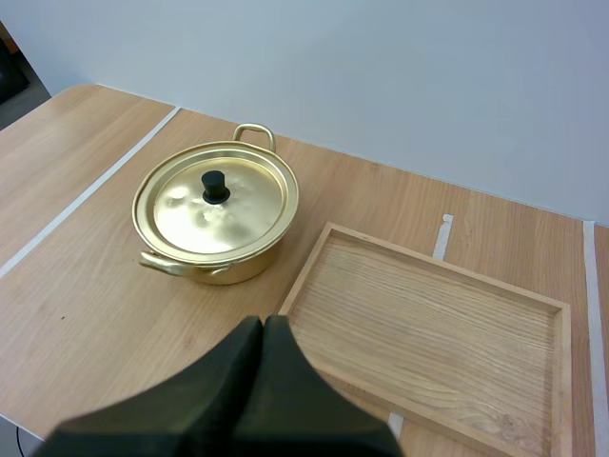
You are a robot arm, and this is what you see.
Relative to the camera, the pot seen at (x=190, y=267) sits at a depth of 12.5 inches.
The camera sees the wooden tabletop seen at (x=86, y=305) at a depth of 15.1 inches.
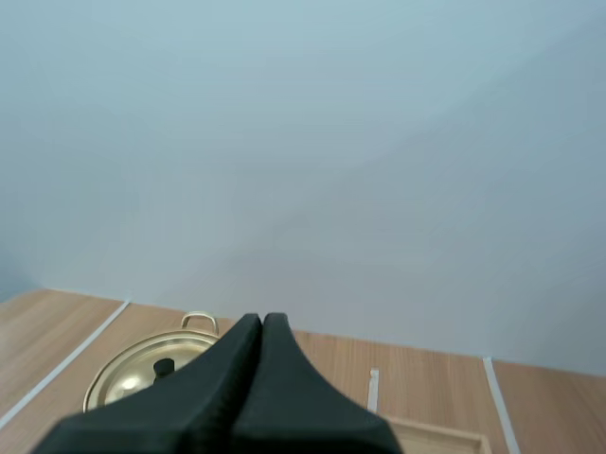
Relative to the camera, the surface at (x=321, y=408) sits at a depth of 2.4 inches.
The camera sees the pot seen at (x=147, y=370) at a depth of 16.9 inches.
